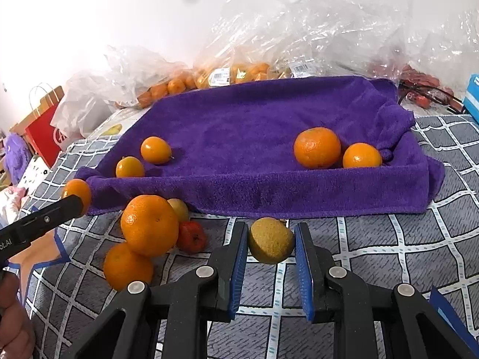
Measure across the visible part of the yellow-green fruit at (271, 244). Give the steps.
True span: about 2.4 cm
Edges: (271, 217), (271, 264)
Apparent span = 264 - 217 = 47 px
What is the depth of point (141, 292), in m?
0.06
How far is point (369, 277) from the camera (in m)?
0.12
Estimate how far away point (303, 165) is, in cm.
19.7
